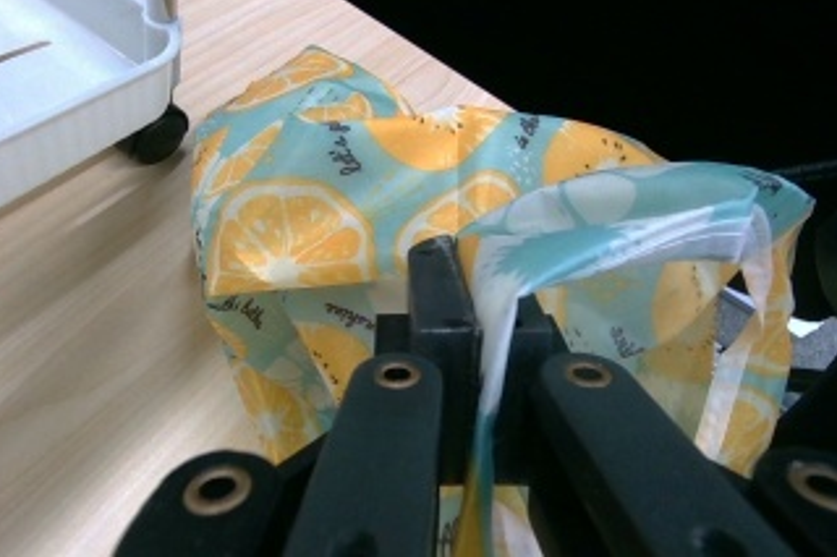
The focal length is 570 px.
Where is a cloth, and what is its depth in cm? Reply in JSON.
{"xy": [338, 176], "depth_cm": 16.5}
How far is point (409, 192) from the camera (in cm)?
15.9
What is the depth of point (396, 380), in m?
0.072
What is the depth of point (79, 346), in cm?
23.2
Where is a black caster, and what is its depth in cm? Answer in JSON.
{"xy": [155, 142], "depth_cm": 28.2}
